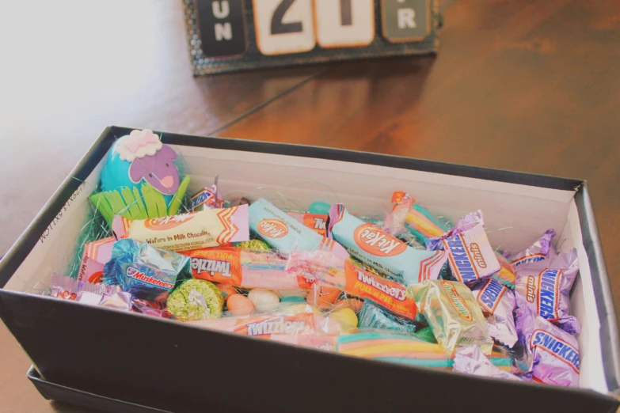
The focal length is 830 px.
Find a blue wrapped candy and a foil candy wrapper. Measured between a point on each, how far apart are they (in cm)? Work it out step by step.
Blue wrapped candy: pixel (143, 270), depth ≈ 51.8 cm
Foil candy wrapper: pixel (382, 248), depth ≈ 53.9 cm
Gap in the image plane ≈ 15.2 cm
Depth gap = 53.9 - 51.8 = 2.1 cm
Total distance = √(gap in the image plane² + depth gap²) = √(15.2² + 2.1²) = 15.3 cm
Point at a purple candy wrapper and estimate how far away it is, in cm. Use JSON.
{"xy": [549, 289], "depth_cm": 50.8}
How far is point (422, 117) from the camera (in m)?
0.683
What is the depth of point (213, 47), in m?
0.711
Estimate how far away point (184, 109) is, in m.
0.694
